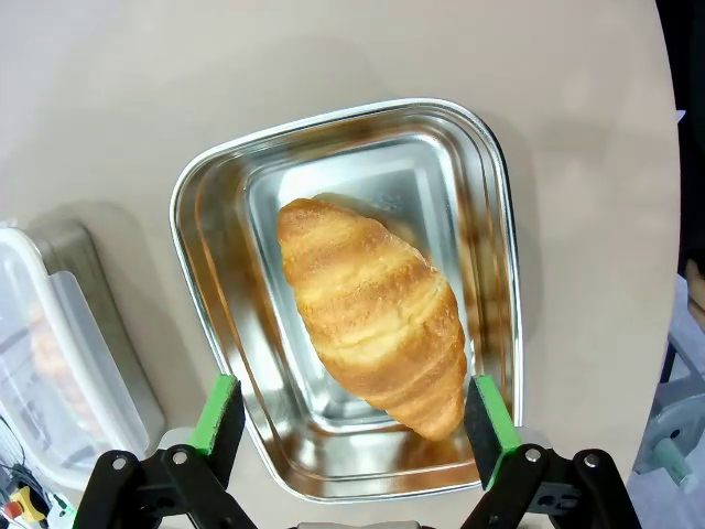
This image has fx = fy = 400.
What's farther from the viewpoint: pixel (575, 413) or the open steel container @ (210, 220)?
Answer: pixel (575, 413)
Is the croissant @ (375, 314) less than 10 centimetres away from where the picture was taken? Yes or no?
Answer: no
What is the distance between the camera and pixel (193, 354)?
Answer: 0.233 metres
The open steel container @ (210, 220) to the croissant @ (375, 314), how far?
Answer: 0.080 metres
